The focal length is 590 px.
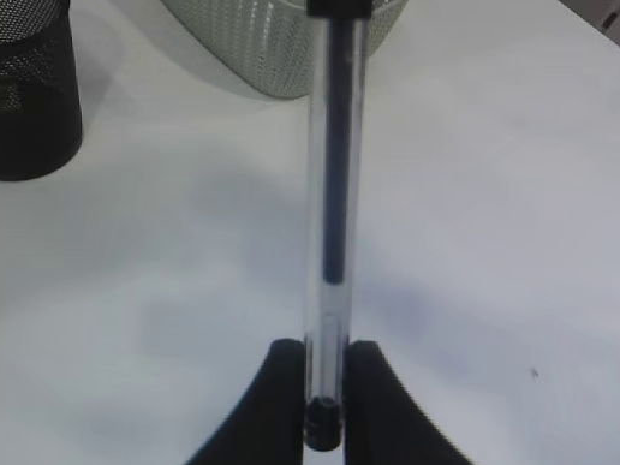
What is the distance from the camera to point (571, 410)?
36.4 centimetres

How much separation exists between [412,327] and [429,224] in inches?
3.32

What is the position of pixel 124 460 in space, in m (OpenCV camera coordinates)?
(-0.090, 0.111, 0.292)

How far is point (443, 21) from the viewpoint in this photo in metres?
0.561

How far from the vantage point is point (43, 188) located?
1.195ft

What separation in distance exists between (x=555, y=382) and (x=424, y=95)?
0.818 feet

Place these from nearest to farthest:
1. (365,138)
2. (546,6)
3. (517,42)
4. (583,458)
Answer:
(583,458)
(365,138)
(517,42)
(546,6)

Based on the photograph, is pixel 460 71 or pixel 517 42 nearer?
pixel 460 71

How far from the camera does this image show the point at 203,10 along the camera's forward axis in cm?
42.6

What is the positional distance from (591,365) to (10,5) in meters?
0.419

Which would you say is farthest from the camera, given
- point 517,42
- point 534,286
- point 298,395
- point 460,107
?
point 517,42

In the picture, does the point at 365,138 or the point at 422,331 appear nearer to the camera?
the point at 422,331

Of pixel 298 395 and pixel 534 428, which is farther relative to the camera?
pixel 534 428

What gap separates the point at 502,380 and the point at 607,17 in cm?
168.9

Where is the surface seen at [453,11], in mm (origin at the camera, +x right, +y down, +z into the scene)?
(139, -214, 573)

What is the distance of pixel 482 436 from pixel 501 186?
196mm

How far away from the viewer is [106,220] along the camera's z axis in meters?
0.362

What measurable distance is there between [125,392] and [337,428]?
21.9 cm

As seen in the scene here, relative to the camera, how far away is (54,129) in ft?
1.151

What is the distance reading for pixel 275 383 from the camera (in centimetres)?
9.8

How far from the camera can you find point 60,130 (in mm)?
356

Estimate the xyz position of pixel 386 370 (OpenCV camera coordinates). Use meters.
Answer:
(0.013, 0.024, 0.104)

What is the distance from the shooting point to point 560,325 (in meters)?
0.397
